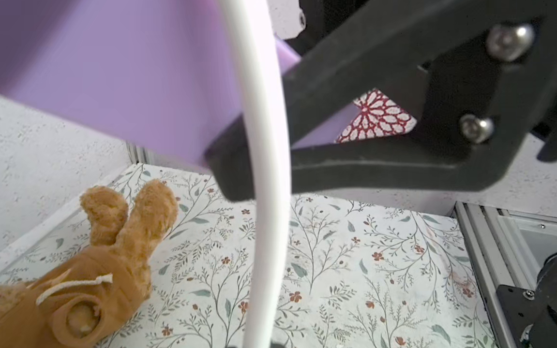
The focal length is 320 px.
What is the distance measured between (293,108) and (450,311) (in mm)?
495

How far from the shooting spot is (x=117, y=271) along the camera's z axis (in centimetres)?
38.9

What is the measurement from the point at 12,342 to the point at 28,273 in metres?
0.236

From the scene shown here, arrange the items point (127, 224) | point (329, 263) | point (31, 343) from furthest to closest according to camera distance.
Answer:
point (329, 263)
point (127, 224)
point (31, 343)

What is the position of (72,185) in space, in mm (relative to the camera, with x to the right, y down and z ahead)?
(-414, 22, 629)

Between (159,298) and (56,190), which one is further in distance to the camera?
(56,190)

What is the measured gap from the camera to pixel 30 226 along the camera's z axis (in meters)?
0.549

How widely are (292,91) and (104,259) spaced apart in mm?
421

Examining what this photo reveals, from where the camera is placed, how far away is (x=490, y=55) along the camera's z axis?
66mm

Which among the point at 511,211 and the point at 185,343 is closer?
the point at 185,343

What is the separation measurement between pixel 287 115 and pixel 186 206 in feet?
1.986

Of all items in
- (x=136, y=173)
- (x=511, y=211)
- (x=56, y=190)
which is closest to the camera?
(x=56, y=190)

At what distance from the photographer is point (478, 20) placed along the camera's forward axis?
5.8cm

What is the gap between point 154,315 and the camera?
430 millimetres

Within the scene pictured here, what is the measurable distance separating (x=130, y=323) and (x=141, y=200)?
6.19 inches

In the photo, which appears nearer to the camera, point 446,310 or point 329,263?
point 446,310

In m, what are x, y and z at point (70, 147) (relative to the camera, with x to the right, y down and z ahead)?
(-0.408, -0.048, 0.614)

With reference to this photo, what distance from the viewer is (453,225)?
1.998 feet

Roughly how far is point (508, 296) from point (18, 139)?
2.569ft

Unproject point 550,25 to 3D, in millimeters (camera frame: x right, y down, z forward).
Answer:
(48, -25, 61)

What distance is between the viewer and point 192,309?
0.440m

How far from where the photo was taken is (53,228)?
0.589 m

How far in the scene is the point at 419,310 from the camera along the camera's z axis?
0.454 metres
